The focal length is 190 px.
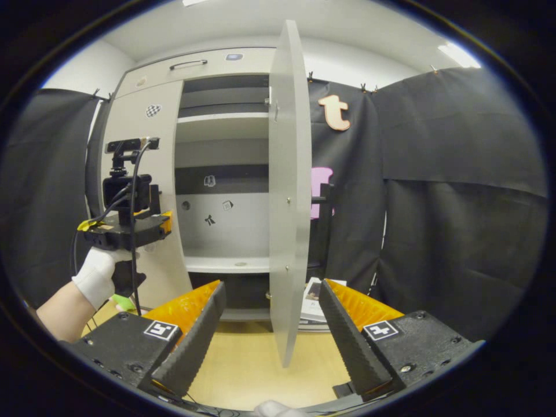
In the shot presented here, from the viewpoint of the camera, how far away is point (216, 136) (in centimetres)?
57.7

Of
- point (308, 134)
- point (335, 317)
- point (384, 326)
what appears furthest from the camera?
point (308, 134)

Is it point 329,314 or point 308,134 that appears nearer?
point 329,314

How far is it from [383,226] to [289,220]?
3.662ft

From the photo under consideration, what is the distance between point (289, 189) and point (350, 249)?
104.2 cm

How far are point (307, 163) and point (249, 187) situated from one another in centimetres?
54.5

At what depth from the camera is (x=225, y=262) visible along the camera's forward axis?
1.816 feet

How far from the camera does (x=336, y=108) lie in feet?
3.129

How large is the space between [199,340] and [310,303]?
0.692 meters

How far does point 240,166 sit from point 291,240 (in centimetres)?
54.0

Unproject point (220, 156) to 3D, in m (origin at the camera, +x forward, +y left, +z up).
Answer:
(0.663, 0.219, 0.229)

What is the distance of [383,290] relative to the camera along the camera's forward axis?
1080 millimetres

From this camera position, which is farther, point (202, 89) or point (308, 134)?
point (202, 89)

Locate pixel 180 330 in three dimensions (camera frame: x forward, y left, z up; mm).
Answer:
(63, 48, -69)

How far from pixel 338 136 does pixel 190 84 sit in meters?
0.858

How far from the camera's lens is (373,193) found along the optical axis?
1.059 meters

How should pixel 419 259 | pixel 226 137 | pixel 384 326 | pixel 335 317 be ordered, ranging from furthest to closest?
pixel 419 259, pixel 226 137, pixel 335 317, pixel 384 326

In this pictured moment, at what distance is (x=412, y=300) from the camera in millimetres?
805

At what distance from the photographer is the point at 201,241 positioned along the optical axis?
0.729 m

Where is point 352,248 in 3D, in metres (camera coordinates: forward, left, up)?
(1.109, -0.482, -0.287)

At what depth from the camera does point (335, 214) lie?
3.449ft

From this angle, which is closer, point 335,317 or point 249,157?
point 335,317

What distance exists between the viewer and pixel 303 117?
0.572 feet
